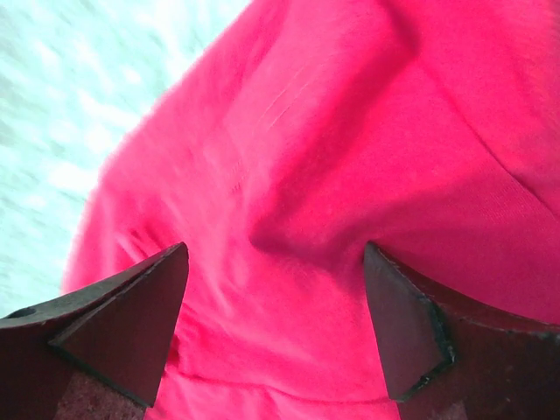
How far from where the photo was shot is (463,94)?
126 millimetres

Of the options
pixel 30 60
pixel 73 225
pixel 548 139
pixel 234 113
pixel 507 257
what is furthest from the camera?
pixel 73 225

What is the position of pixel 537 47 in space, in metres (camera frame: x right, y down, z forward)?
(0.079, -0.050, 0.107)

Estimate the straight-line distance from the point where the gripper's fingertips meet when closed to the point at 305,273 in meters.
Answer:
0.03

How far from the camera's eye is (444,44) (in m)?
0.12

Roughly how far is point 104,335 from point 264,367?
14.4 centimetres

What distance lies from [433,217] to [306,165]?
0.06 meters

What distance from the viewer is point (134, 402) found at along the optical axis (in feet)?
0.32

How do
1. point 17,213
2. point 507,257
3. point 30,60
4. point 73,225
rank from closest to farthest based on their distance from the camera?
point 507,257 → point 30,60 → point 73,225 → point 17,213

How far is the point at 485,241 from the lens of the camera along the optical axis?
0.14 meters

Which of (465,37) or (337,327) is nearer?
(465,37)

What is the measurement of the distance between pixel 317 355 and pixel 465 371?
0.428ft

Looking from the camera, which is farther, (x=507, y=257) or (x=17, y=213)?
(x=17, y=213)

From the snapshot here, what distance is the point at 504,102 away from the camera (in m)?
0.12

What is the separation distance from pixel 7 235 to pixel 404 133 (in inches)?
14.44

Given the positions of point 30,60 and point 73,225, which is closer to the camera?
point 30,60

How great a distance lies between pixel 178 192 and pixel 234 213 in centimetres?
4.2

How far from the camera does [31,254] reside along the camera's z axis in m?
0.31

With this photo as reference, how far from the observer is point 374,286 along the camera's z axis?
0.13 meters

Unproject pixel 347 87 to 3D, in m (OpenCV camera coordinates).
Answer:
(0.024, -0.048, 0.136)

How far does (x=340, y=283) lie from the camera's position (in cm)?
17.0

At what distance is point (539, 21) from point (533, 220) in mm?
67

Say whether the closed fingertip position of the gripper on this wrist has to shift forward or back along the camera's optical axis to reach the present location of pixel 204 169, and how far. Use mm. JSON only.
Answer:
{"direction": "forward", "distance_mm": 40}

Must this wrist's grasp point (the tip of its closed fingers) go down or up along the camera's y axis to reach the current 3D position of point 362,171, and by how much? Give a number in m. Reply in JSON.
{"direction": "up", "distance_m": 0.034}

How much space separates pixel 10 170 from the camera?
0.922 ft

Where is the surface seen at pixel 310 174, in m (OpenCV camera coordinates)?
(0.010, -0.015, 0.156)

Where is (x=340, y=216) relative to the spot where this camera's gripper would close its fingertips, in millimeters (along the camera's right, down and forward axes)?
(29, -15, 5)
